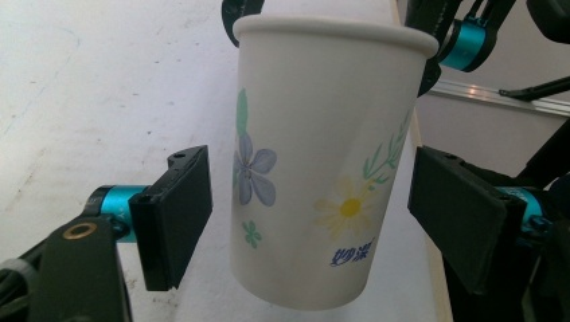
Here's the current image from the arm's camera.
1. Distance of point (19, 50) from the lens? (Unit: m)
0.264 meters.
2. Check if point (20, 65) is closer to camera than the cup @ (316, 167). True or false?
False.
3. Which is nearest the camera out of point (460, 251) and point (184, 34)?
Point (460, 251).
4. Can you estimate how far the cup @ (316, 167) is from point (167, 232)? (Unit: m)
0.042 meters.
